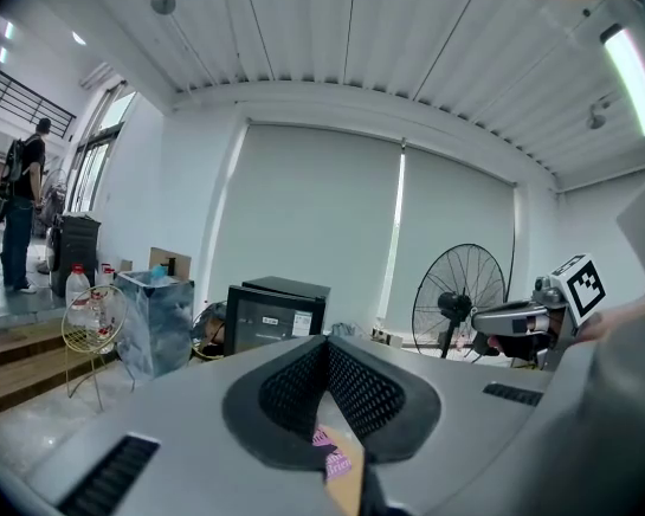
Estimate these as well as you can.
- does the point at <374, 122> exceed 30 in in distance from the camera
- Yes.
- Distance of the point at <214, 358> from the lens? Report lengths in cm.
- 97.7 cm.
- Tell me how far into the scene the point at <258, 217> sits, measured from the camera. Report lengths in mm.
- 1624 mm.
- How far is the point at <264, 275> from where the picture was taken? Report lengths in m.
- 1.637 m.
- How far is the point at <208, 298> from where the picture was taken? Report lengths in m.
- 1.636 m.
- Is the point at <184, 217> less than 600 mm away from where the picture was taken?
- No.
